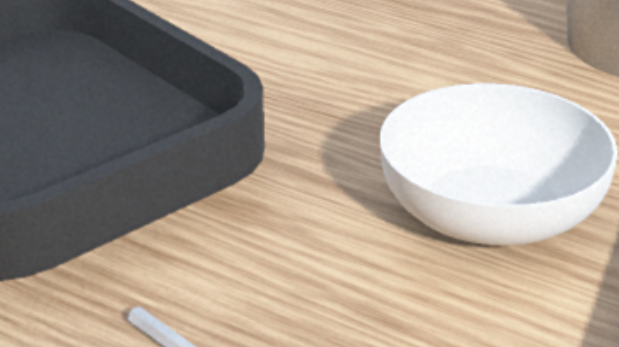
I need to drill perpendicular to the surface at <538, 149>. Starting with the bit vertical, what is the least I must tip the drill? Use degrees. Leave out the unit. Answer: 45
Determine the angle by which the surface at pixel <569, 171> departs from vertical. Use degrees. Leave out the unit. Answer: 47
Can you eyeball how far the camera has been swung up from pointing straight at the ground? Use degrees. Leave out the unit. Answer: 57
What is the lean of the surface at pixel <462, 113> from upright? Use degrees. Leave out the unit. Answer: 17
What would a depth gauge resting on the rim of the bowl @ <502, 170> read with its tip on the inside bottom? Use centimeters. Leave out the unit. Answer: 3
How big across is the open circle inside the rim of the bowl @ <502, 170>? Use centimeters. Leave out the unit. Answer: 9
